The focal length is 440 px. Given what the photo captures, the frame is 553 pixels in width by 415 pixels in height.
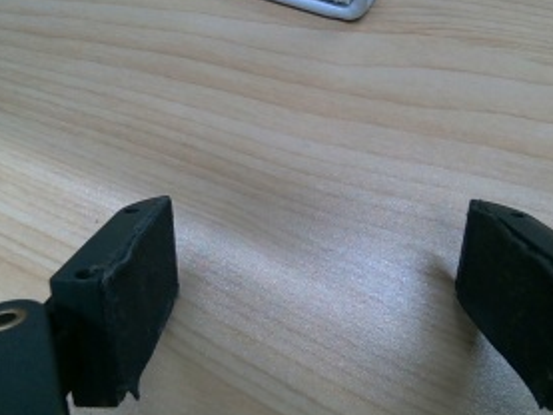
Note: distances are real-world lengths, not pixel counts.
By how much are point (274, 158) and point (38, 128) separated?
0.231 feet

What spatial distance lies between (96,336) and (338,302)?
0.189 feet

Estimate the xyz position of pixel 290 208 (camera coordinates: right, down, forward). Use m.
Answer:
(0.004, 0.000, 0.116)

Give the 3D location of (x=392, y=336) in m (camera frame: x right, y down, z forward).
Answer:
(0.027, 0.030, 0.099)

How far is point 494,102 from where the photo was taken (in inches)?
5.24

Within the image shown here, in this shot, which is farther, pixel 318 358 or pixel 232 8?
pixel 232 8

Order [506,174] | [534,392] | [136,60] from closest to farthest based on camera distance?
[534,392], [506,174], [136,60]

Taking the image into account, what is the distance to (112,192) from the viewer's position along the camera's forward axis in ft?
0.388

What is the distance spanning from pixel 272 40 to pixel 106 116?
0.059 metres

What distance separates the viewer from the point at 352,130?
128mm

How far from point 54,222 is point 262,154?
5.8 centimetres

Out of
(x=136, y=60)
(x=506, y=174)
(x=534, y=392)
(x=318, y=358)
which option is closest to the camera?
(x=534, y=392)

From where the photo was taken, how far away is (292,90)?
0.135 meters

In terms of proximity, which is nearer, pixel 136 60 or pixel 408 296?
pixel 408 296

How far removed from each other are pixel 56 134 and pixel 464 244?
11.4 cm

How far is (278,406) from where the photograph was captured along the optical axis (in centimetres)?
9.2

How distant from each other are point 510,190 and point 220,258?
3.17 inches

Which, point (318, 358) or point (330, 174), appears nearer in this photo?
point (318, 358)

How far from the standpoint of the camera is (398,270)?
10.7 centimetres

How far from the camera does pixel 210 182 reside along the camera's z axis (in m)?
0.120

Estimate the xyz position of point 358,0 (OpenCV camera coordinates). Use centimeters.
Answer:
(2.7, -6.8, 14.3)

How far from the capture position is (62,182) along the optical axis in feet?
0.394

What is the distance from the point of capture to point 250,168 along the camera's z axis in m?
0.122
